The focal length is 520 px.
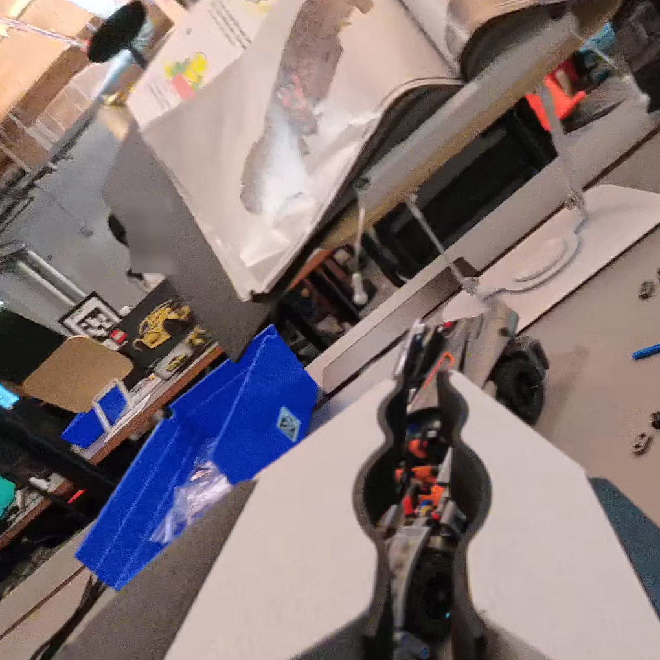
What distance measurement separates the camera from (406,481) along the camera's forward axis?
332 millimetres

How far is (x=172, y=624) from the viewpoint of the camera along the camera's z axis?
0.068 meters

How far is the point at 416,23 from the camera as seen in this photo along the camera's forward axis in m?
0.469

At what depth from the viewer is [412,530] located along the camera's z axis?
0.918 feet

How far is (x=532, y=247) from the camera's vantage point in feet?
1.893
